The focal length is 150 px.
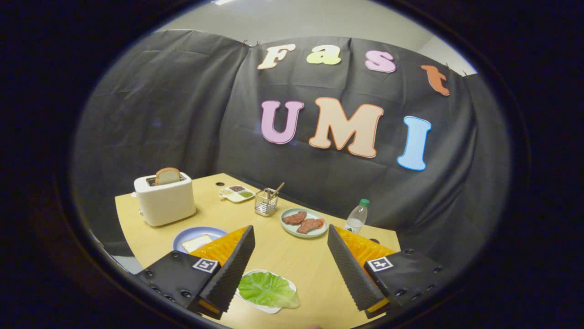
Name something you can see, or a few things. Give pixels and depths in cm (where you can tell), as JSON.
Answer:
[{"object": "plastic bottle", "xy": [356, 216], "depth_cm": 44.1}, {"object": "blue plate", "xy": [199, 233], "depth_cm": 38.2}, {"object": "wire holder", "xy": [266, 202]}, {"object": "pale green plate", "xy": [294, 228]}, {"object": "white toaster", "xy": [165, 199]}, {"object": "divided dish", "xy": [237, 193], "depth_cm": 75.4}]

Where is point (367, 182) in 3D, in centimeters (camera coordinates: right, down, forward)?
(36.1, 7.2, 70.7)

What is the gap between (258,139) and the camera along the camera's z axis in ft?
3.084

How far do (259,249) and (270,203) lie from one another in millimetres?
241

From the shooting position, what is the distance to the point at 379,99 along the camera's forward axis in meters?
0.600

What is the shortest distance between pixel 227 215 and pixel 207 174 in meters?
0.686

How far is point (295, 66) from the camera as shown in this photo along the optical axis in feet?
2.410

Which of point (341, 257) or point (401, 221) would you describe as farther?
point (401, 221)

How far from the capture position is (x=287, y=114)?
2.716 ft

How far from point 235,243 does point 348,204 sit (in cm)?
76.5

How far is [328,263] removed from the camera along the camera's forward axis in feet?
1.283

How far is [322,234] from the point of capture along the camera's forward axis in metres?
0.550

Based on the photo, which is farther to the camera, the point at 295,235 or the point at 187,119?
the point at 187,119

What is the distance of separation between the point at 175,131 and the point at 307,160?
3.042ft

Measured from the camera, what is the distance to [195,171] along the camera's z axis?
3.168 feet

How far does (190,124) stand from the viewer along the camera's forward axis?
0.826 metres

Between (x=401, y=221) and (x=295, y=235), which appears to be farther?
(x=401, y=221)

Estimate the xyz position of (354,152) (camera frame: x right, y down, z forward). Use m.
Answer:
(0.293, -0.104, 0.711)
